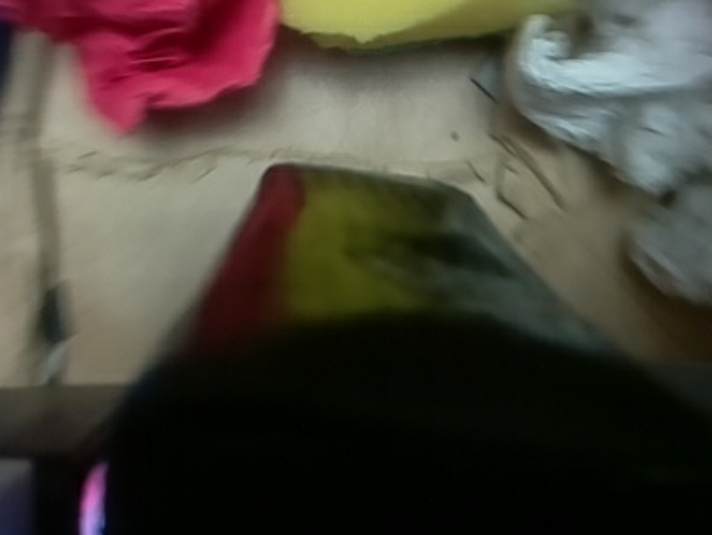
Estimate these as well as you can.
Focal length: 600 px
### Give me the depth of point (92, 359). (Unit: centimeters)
12.0 centimeters

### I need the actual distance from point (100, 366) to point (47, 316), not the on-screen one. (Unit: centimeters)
1.5 centimeters

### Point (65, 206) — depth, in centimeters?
11.4 centimeters

